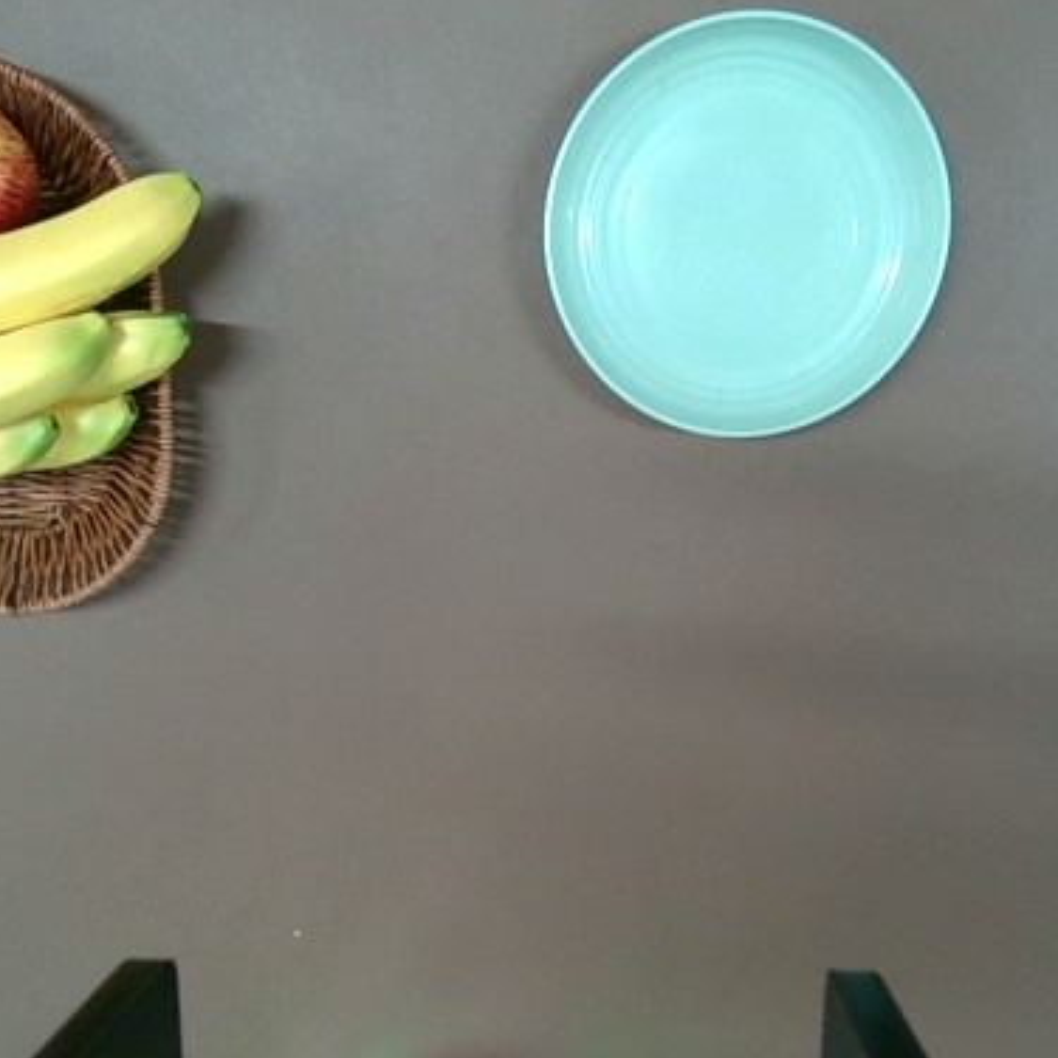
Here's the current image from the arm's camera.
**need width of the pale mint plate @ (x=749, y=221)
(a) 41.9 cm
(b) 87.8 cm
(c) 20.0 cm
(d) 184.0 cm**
c

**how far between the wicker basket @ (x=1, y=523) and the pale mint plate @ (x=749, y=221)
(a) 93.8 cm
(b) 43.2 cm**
b

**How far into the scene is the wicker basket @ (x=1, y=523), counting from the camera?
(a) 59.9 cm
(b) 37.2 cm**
a

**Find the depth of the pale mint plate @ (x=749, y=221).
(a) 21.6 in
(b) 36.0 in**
a

